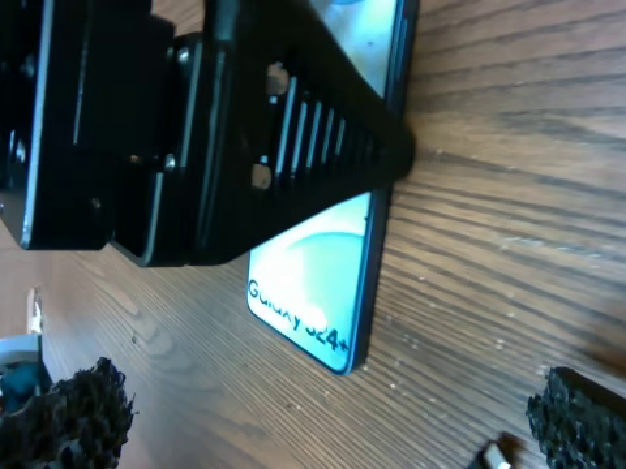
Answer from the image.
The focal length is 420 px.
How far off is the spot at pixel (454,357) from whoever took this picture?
134 mm
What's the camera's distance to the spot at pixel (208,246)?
88 mm
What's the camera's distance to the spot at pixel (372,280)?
155 mm
